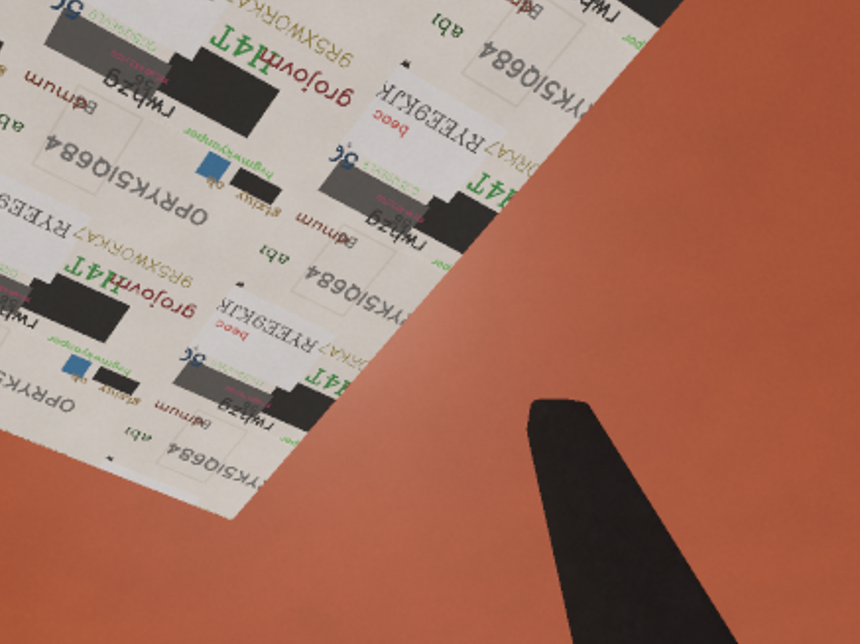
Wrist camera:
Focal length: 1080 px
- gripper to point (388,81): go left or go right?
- right
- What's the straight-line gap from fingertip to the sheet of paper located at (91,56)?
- 0.128 m
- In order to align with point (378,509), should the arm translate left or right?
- right
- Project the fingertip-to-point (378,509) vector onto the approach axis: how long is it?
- 0.127 m
